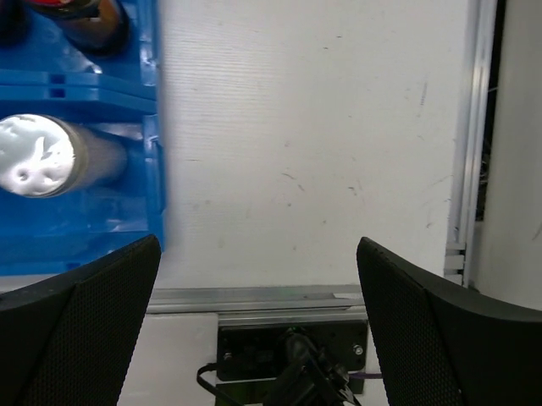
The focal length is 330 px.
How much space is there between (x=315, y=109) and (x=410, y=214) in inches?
7.51

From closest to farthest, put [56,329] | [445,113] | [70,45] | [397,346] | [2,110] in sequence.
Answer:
[56,329] → [397,346] → [2,110] → [70,45] → [445,113]

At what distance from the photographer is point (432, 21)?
420 millimetres

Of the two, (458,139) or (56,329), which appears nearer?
(56,329)

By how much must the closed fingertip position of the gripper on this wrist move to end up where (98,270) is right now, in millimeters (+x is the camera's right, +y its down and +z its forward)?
(-47, 3, -48)

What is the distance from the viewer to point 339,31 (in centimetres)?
40.0

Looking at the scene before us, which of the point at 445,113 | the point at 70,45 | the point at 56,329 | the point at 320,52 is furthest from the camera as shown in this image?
the point at 445,113

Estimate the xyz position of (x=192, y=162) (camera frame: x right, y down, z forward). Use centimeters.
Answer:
(-9.2, -5.3, 39.0)

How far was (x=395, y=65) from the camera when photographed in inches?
16.47

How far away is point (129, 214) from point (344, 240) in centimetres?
26.7

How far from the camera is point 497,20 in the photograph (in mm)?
476

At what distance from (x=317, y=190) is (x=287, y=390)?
0.23 metres

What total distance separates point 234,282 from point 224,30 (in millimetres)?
301

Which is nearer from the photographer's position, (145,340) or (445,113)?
(145,340)

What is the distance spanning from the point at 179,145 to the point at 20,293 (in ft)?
1.04

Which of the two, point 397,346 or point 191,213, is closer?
point 397,346

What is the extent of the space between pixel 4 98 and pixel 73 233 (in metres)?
0.17

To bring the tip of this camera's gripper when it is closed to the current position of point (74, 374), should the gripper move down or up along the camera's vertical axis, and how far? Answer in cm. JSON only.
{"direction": "down", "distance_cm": 2.8}

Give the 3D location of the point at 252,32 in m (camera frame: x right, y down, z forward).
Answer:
(-0.021, -0.204, 0.383)

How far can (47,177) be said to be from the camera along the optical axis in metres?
0.22

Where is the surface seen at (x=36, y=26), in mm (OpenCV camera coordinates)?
(-245, -190, 343)

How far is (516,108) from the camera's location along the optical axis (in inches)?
18.49

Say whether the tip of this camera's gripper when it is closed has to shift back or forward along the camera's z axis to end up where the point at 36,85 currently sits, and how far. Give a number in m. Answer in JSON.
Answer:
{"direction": "forward", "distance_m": 0.105}

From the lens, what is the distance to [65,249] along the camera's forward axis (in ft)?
1.01

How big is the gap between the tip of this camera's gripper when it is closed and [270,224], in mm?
266

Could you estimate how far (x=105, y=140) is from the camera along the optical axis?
0.30 metres

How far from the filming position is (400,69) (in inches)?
16.54
